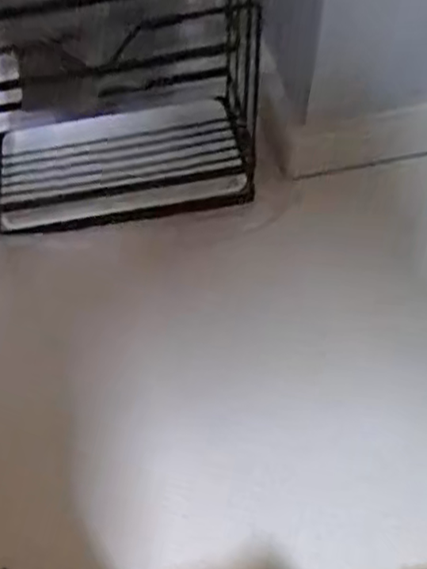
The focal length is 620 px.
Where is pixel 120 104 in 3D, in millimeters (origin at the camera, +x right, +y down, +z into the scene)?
(-114, -195, 780)

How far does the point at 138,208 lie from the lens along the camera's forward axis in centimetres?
68.9

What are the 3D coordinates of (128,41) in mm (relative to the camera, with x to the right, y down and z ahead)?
(-87, -219, 661)

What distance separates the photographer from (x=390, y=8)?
91.1 cm

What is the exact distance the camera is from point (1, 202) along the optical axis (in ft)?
2.217

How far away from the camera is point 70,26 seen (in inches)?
25.51

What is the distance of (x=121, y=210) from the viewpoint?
0.692 metres

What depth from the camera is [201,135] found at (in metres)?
0.741

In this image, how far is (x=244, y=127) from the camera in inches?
30.66

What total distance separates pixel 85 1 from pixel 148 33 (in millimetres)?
65

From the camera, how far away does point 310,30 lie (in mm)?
1083

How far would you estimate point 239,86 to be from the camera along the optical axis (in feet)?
2.428

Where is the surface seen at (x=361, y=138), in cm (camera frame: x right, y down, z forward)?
(15.1, -14.3, 75.7)
